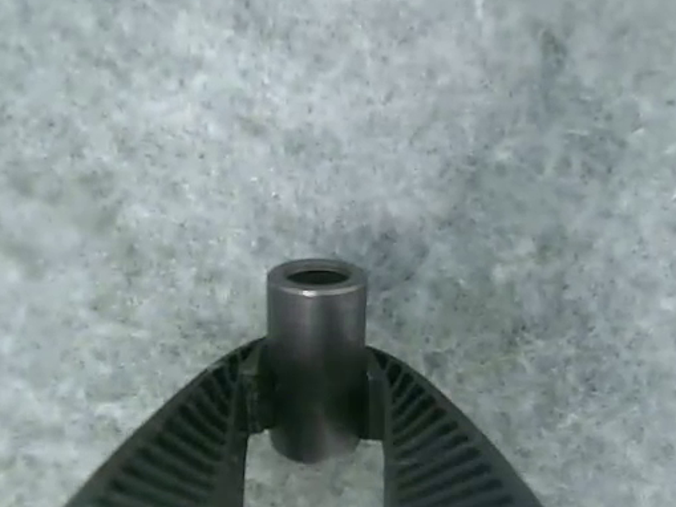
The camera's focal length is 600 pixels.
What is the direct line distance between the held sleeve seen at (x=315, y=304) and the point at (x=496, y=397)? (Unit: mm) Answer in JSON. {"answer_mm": 59}
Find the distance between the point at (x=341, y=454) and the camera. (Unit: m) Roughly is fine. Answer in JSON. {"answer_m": 0.12}
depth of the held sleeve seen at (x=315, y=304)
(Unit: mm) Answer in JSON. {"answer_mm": 108}
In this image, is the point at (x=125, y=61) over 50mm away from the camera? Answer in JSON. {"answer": true}
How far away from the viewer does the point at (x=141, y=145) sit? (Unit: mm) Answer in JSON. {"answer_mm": 135}
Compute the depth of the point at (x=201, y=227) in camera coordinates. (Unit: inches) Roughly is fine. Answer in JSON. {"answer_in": 5}
